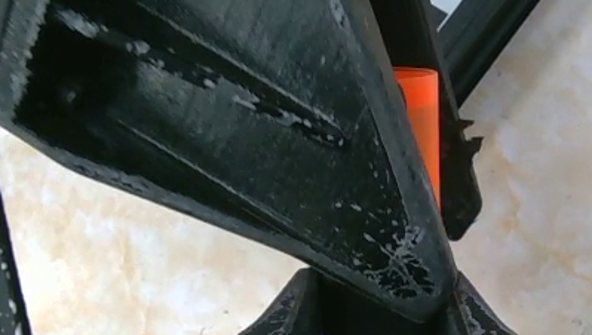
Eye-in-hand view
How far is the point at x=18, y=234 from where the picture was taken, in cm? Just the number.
38.2
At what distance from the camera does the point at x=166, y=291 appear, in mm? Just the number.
335
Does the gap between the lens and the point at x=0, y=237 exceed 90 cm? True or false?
False
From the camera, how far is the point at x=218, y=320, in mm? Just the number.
319
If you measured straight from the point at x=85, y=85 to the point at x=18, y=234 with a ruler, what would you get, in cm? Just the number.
29.3
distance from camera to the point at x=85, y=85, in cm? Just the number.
11.8
